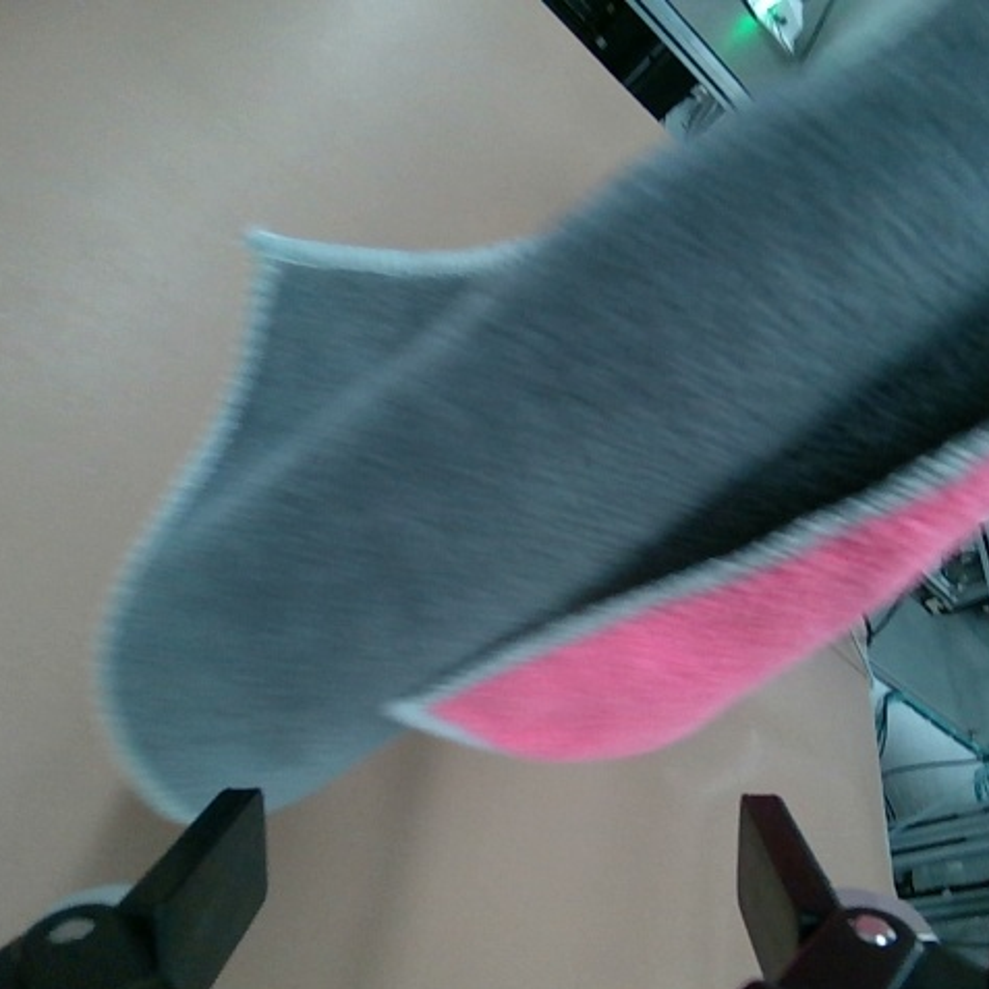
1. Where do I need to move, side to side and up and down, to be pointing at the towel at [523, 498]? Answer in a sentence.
Go 0.5cm to the right and 6.6cm up.
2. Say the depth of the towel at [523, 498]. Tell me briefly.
About 12.8cm.
